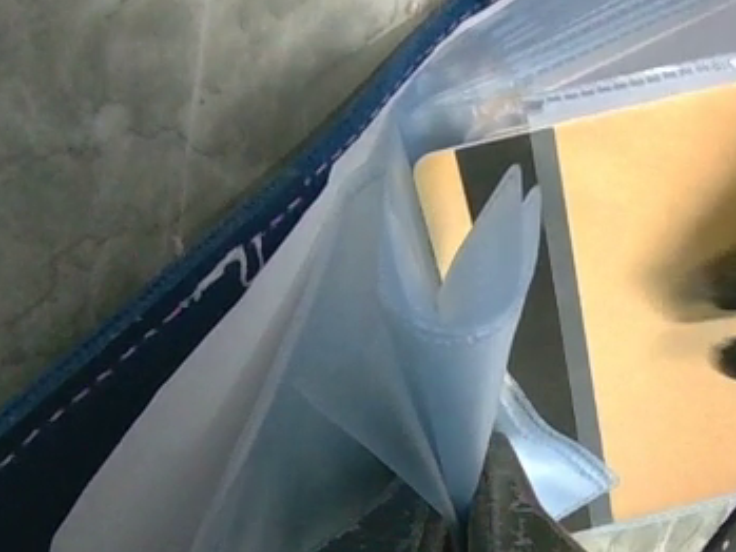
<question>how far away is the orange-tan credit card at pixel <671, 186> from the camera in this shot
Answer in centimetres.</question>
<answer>12.0 centimetres</answer>
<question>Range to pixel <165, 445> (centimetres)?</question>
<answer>10.9 centimetres</answer>
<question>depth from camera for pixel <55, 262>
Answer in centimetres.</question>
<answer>9.9 centimetres</answer>
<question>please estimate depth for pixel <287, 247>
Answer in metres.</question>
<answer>0.114 metres</answer>
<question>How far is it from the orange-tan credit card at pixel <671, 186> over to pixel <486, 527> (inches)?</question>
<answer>2.1 inches</answer>
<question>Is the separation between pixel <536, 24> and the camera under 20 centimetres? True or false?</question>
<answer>true</answer>
